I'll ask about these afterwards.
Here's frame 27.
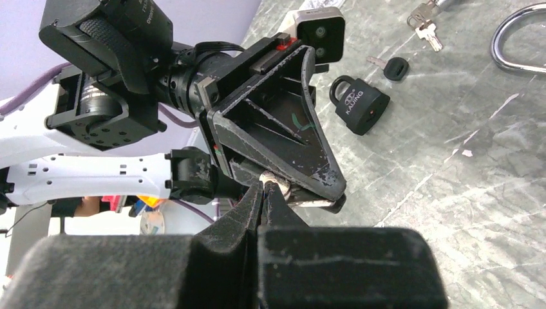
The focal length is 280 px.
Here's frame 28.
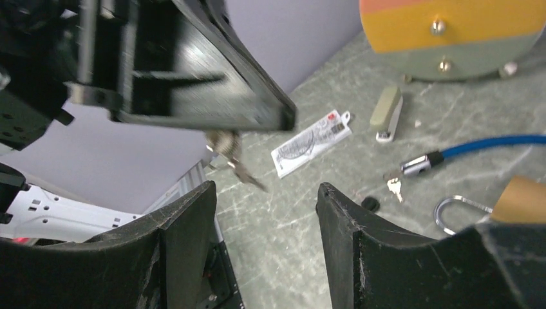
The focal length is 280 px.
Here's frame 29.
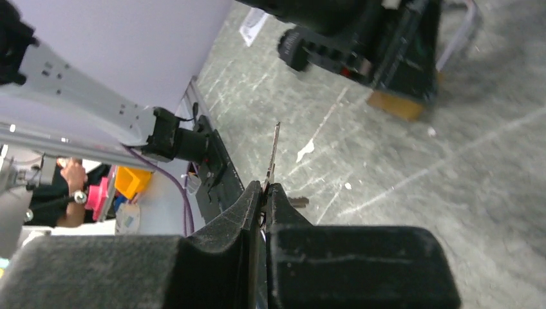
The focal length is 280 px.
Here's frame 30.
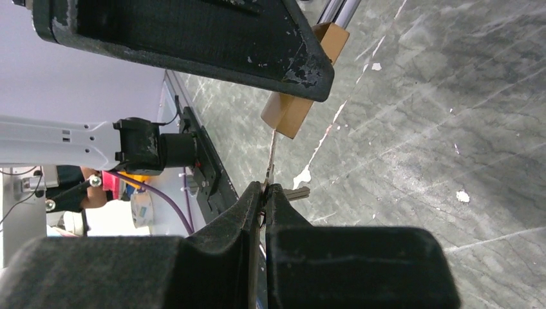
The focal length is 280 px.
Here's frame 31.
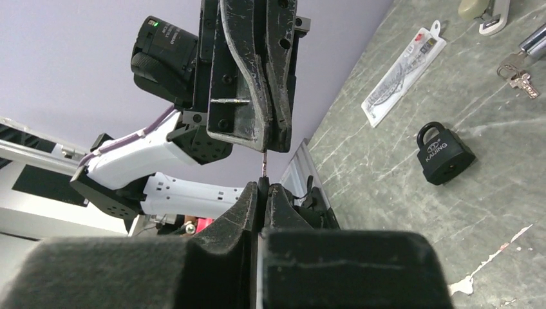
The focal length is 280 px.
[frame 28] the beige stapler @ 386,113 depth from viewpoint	19 inches.
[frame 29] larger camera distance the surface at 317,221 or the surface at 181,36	The surface at 181,36.
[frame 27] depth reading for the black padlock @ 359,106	13 inches.
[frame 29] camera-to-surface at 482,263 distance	7 inches.
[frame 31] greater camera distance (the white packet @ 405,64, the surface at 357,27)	The surface at 357,27.
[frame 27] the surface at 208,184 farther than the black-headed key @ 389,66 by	5 inches.
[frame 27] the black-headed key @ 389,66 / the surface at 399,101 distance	2 inches.
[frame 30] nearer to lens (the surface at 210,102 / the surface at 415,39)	The surface at 415,39.
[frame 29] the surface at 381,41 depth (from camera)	7 inches.
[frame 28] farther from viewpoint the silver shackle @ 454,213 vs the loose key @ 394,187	The loose key.
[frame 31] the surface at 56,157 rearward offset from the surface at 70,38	4 inches.
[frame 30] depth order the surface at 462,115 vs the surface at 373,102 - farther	The surface at 373,102.
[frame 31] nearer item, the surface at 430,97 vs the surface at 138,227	The surface at 430,97.
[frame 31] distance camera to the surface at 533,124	11 inches.
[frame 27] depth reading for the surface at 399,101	13 inches.
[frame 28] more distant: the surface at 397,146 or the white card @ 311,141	The white card @ 311,141.
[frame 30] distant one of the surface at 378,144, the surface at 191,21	The surface at 378,144.
